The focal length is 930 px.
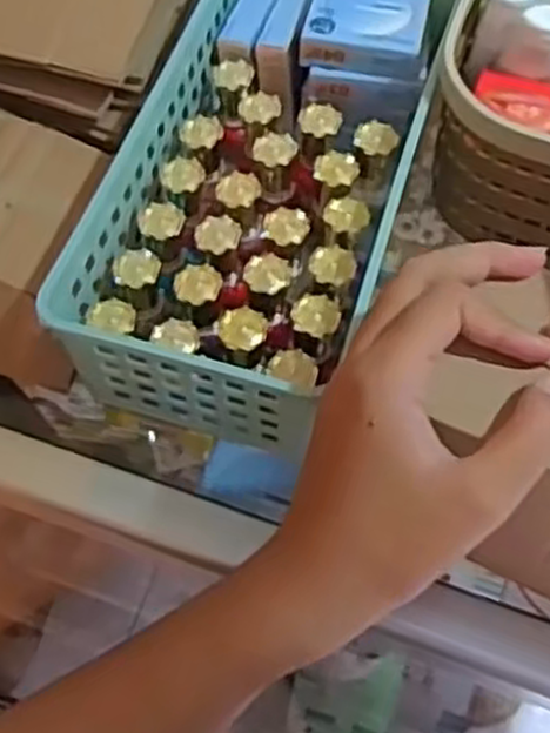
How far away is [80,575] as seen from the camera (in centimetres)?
59.7

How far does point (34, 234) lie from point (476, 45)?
0.260 meters

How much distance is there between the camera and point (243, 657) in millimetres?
335

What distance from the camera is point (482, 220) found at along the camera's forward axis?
1.611ft

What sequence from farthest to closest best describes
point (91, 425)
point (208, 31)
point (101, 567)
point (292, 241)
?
point (91, 425)
point (101, 567)
point (208, 31)
point (292, 241)

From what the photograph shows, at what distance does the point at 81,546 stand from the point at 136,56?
1.004ft

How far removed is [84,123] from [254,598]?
286 mm

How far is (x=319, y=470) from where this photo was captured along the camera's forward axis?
0.342 m

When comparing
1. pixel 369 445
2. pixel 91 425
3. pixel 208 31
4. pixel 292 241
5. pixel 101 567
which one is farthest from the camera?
pixel 91 425

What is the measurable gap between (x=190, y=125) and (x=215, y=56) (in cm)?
5.7

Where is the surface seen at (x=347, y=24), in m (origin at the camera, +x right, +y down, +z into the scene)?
(0.039, -0.185, 0.497)

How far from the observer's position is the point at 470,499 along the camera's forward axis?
0.313 m

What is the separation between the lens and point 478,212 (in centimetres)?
48.6

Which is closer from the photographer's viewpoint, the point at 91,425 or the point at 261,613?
the point at 261,613

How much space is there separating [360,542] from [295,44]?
29.5 cm

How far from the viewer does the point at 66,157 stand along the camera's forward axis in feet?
1.562

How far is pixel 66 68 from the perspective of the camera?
0.477 m

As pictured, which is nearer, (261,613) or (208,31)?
(261,613)

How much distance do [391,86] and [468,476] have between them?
0.267 m

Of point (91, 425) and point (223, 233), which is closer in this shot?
point (223, 233)

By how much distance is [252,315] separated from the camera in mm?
425

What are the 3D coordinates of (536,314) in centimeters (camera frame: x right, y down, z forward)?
(9.9, -2.0, 35.3)

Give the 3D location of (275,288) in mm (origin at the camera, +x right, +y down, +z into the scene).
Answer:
(0, -37, 433)
